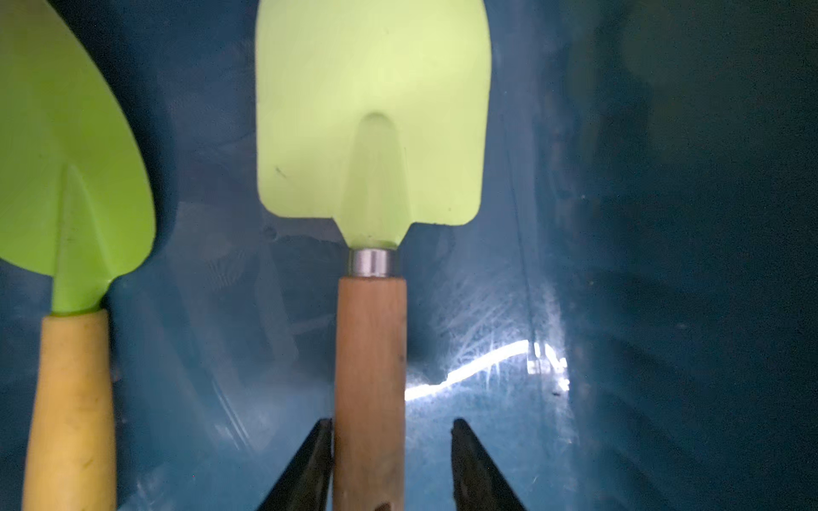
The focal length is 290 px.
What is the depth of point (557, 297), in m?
0.106
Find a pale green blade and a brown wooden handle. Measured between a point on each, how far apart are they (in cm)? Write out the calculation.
Pale green blade: at (78, 226), depth ≈ 10.1 cm
Brown wooden handle: at (370, 352), depth ≈ 8.5 cm
Difference across the image ≈ 11.1 cm
Depth difference = 10.1 − 8.5 = 1.6 cm
Distance = √(difference across the image² + depth difference²) = √(11.1² + 1.6²) = 11.2 cm
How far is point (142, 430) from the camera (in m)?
0.129
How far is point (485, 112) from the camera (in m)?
0.090
